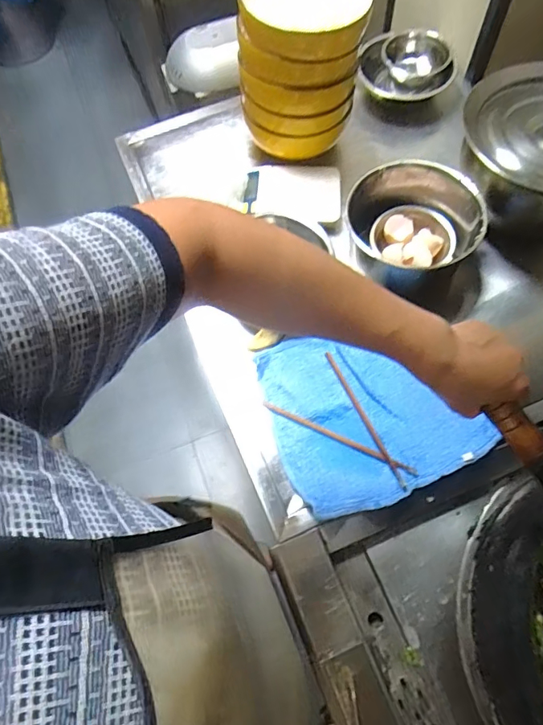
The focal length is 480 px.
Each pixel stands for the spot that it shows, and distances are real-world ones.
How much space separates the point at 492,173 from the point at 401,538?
1.777 ft

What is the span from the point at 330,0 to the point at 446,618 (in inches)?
36.13

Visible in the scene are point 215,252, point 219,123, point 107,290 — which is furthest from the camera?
point 219,123

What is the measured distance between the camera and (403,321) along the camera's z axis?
386mm

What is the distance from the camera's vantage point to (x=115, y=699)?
0.627 ft

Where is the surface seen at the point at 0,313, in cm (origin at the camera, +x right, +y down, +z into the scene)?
(-11.9, -2.2, 21.2)

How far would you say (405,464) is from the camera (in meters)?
0.639

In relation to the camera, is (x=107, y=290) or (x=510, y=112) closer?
(x=107, y=290)

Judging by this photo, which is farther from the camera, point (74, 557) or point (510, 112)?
point (510, 112)

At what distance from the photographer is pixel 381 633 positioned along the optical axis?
610mm

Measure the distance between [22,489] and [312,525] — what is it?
477 millimetres

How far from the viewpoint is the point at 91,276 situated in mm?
252

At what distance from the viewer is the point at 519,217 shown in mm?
713

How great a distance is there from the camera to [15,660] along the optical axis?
6.67 inches

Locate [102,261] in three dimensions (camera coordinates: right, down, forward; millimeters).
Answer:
(-91, -54, 260)

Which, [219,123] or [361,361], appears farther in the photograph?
[219,123]

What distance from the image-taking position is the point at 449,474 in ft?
2.089

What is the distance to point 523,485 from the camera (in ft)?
2.161

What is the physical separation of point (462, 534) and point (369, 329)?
41.5 centimetres

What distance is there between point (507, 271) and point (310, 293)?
579mm

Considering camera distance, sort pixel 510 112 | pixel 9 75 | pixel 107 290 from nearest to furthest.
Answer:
pixel 107 290, pixel 510 112, pixel 9 75

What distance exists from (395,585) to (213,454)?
0.930 m

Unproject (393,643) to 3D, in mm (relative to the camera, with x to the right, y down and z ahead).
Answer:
(152, 351, 604)
